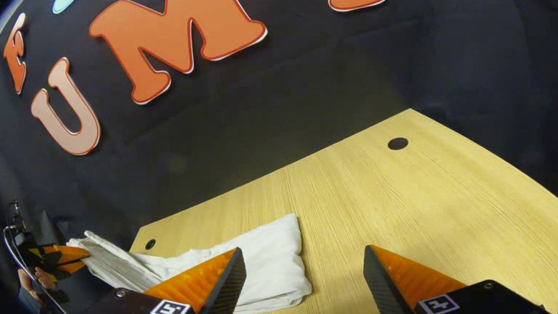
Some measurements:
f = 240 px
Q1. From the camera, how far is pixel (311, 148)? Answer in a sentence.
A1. Pixel (311, 148) lies at roughly 642 mm from the camera.

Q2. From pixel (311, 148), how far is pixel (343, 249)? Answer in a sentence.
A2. Going straight from pixel (311, 148) to pixel (343, 249) covers 351 mm.

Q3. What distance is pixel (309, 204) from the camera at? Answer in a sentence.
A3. From the lens, pixel (309, 204) is about 500 mm away.

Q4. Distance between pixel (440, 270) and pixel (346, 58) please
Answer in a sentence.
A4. The distance of pixel (440, 270) from pixel (346, 58) is about 523 mm.

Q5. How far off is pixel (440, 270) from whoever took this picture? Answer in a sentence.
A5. The distance from the camera to pixel (440, 270) is 238 mm.

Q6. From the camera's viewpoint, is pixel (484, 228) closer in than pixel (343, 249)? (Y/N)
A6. Y

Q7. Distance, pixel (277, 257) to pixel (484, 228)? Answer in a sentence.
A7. Measured point to point, pixel (277, 257) and pixel (484, 228) are 355 mm apart.

